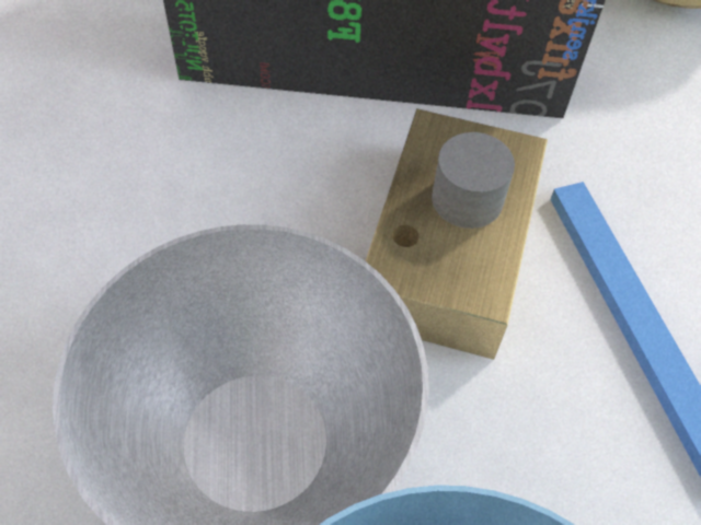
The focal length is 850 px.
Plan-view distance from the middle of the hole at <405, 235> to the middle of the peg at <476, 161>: 2.5 centimetres
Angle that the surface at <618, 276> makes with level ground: 0°
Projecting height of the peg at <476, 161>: 1.9 centimetres
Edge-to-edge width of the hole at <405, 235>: 0.8 centimetres
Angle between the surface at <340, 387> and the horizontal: 52°
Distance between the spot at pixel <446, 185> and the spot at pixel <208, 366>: 8.8 centimetres
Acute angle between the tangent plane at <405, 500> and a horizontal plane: 88°
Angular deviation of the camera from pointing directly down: 32°
